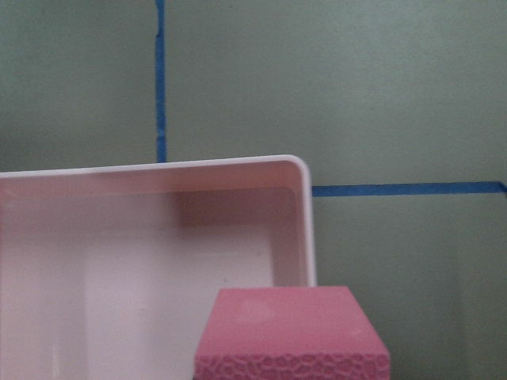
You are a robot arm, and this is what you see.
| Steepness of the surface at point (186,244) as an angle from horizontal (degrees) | 0° |
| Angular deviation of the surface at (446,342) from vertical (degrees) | 90° |
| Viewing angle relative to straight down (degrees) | 9° |
